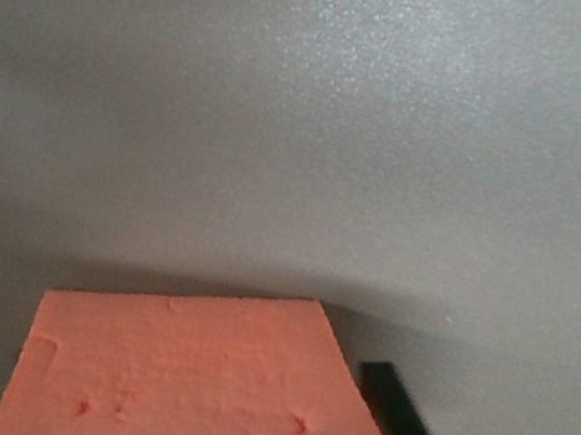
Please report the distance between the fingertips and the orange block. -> 53 mm
